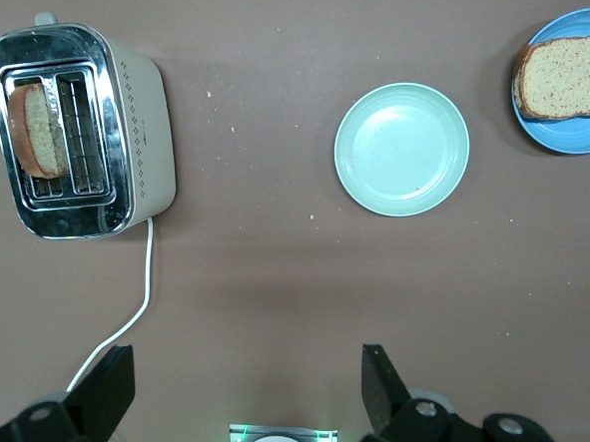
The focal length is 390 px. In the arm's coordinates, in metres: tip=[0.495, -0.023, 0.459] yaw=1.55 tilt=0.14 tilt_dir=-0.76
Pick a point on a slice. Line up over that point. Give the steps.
Slice: at (36, 133)
Going straight down, the gripper lands at: (294, 190)
Gap right in the image ≈ -0.268 m
Gap up in the image ≈ 0.097 m
Image right, in the arm's axes = (cos(yaw), sin(yaw)) = (cos(1.55), sin(1.55)) = (0.021, 1.000)
Image up, in the arm's axes = (-sin(yaw), cos(yaw)) = (-1.000, 0.021)
Move = gap right × image right + gap up × image up = -0.268 × (0.021, 1.000) + 0.097 × (-1.000, 0.021) = (-0.103, -0.266) m
Goal = tip + move = (0.495, -0.023) + (-0.103, -0.266) = (0.392, -0.289) m
Distance to move = √((-0.103)² + (-0.266)²) = 0.285 m
Lined up before the move (within 0.02 m)? 0.285 ≥ 0.02, so no
